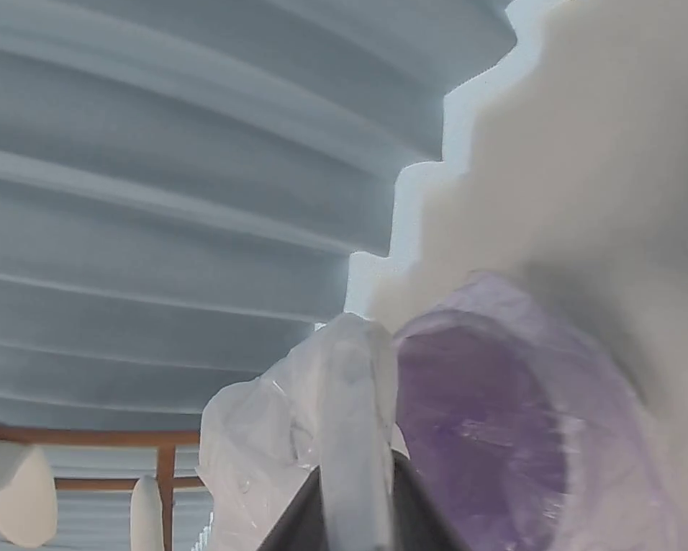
Query: Would the spot at pixel (359, 75) be more than 10 inches from the camera in this shot? (yes/no)
Result: Yes.
Query: Less than 8 inches from the camera: is that where the spot at pixel (110, 182) is? (yes/no)
Result: No.
Query: how far apart the spot at pixel (359, 75) and the spot at pixel (124, 21)
Tell me briefly.
Result: Somewhere around 12.7 inches.
Query: Is the spot at pixel (265, 312) nearer to the point the photo was taken from than the spot at pixel (656, 370)? (yes/no)
Result: No.
Query: Depth difference? the spot at pixel (190, 383) vs. the spot at pixel (124, 21). Tell me briefly.
Result: 20.6 inches more distance.
